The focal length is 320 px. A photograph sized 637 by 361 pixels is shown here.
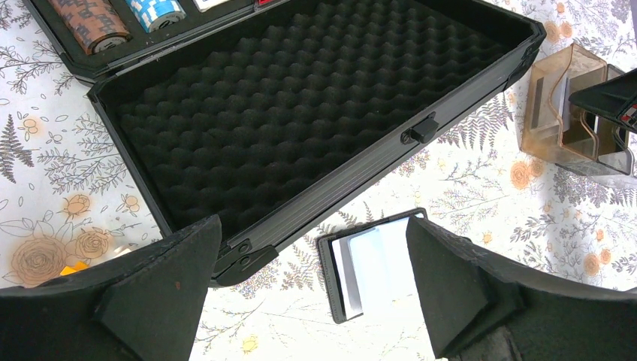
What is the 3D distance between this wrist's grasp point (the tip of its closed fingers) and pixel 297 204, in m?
0.033

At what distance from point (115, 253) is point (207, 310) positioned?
0.106m

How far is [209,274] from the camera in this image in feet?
0.438

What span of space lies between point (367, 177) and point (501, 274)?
13.8 centimetres

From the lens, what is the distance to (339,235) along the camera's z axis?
384 millimetres

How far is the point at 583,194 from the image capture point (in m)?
0.551

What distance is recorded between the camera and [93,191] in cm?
30.5

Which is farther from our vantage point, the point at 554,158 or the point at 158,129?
the point at 554,158

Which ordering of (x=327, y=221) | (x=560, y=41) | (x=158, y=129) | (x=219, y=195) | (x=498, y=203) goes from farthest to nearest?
(x=560, y=41), (x=498, y=203), (x=327, y=221), (x=158, y=129), (x=219, y=195)

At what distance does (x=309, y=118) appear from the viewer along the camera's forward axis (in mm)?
252

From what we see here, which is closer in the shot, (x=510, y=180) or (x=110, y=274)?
(x=110, y=274)

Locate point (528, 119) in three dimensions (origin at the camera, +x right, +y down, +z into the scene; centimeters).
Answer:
(32.7, -10.2, 50.2)

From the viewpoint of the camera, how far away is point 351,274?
384 mm

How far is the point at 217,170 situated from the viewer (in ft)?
0.744

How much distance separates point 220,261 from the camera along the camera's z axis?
0.541 ft

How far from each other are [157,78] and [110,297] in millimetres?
264

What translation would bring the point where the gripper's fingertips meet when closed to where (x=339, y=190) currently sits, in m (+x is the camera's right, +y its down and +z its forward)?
(0.014, -0.015, 0.052)

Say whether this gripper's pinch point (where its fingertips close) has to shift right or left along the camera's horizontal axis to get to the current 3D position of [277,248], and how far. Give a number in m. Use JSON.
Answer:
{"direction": "left", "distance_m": 0.024}

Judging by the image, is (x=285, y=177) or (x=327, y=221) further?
(x=327, y=221)

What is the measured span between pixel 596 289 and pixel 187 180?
217 millimetres

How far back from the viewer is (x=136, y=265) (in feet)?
0.283

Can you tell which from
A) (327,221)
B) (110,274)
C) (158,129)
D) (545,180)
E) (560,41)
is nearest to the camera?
(110,274)

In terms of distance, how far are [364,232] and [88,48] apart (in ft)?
1.070

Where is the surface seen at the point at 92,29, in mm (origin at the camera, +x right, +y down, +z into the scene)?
(-181, -123, 254)

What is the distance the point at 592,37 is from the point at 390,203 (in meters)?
0.531

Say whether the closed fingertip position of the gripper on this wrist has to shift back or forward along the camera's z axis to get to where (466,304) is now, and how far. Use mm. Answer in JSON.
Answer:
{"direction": "back", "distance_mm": 58}

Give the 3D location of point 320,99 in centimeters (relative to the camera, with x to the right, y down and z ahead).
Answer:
(0.0, -6.9, 26.5)
